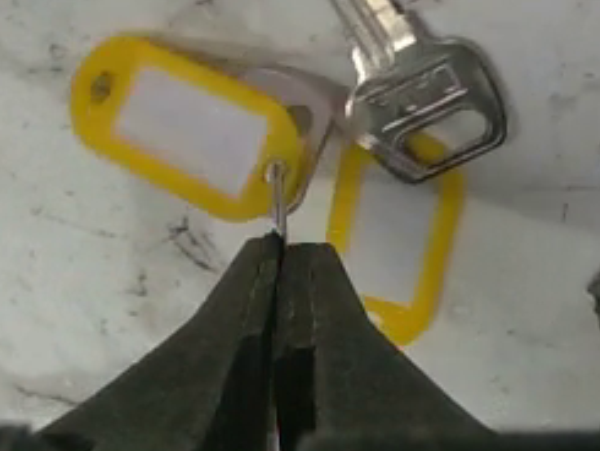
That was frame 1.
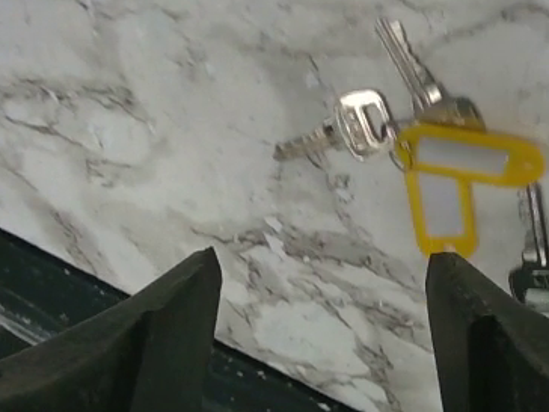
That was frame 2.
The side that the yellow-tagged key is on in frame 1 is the left.
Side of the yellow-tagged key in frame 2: right.
